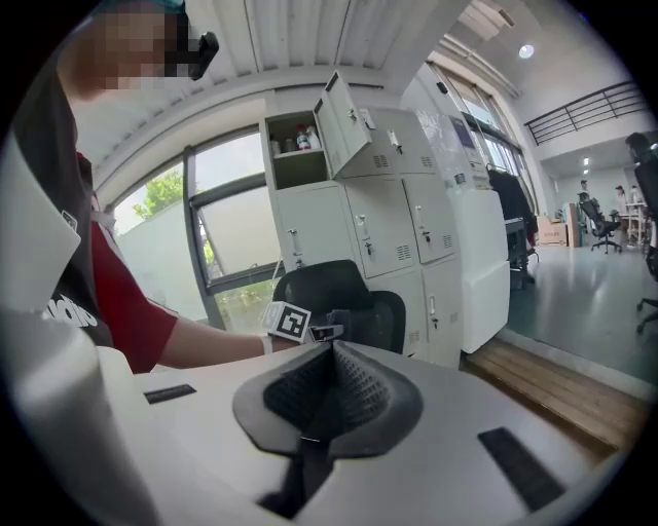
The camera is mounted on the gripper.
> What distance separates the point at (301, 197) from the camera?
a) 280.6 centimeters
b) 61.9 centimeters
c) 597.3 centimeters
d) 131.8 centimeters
b) 61.9 centimeters
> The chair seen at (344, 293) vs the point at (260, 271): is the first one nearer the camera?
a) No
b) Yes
b) Yes
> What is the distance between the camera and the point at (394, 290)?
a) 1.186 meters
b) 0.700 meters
b) 0.700 meters
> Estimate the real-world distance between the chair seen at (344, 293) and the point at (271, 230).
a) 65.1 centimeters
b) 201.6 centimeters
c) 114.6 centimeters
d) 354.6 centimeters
c) 114.6 centimeters
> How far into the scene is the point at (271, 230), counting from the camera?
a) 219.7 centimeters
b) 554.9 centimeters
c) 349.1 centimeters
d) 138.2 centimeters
d) 138.2 centimeters
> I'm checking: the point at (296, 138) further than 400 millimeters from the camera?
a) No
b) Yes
b) Yes
